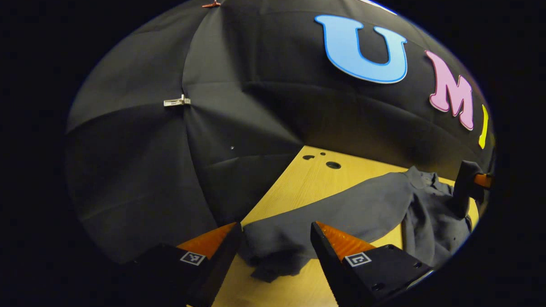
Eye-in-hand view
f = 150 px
depth of pixel 294,90
Use inches. Round it. Answer in a sentence.
Its depth is about 19 inches.

Which one is less deep in the scene, pixel 334,126 or pixel 370,253? Tell me briefly.
Looks like pixel 370,253.

What's the depth to pixel 289,70? Use inches. Round it. Answer in a sentence.
Its depth is about 17 inches.

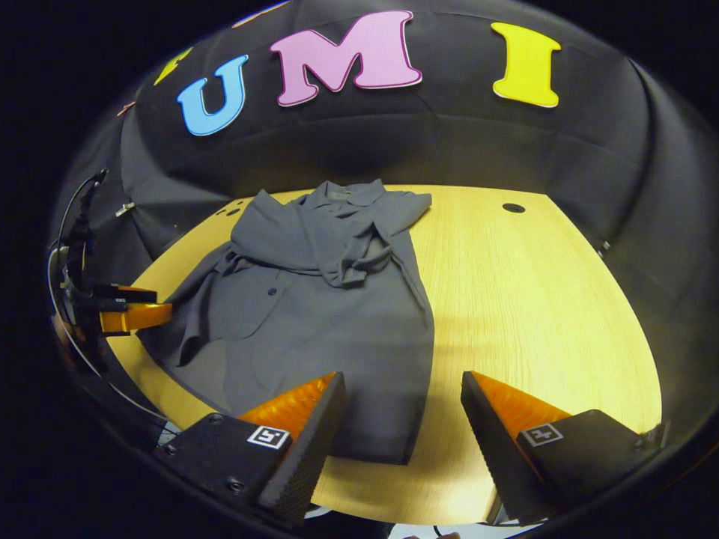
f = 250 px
depth of pixel 344,296
Use inches. Round it. Answer in a sentence.
Its depth is about 11 inches.

Which one is less deep in the scene, pixel 235,259 or pixel 297,337? Tell me briefly.
Looks like pixel 297,337.

What's the depth to pixel 571,224? Use inches. Round it. Answer in a sentence.
Its depth is about 14 inches.

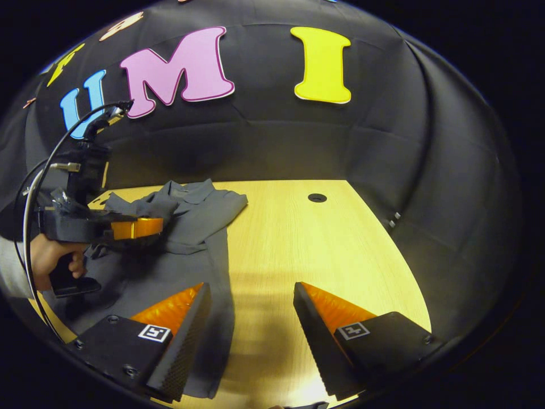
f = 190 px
depth of pixel 364,165
Use inches. Round it. Answer in a sentence.
Its depth is about 23 inches.

Which one is less deep in the scene, pixel 281,297 or pixel 237,328? Tell me briefly.
Looks like pixel 237,328.

What's the depth to pixel 171,260? Use inches. Round it. Answer in a sentence.
Its depth is about 11 inches.

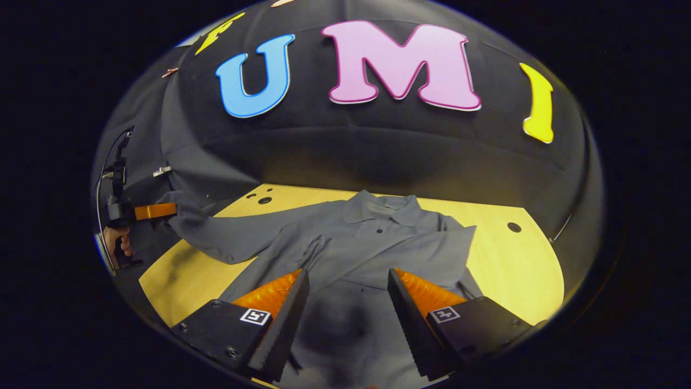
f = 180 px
depth of pixel 254,132
Use inches. Round it. Answer in a sentence.
Its depth is about 19 inches.

Which one is less deep in the scene, pixel 294,93 or pixel 337,172? Tell me briefly.
Looks like pixel 294,93.

What's the depth to pixel 367,214? Use inches. Round it. Answer in a sentence.
Its depth is about 18 inches.

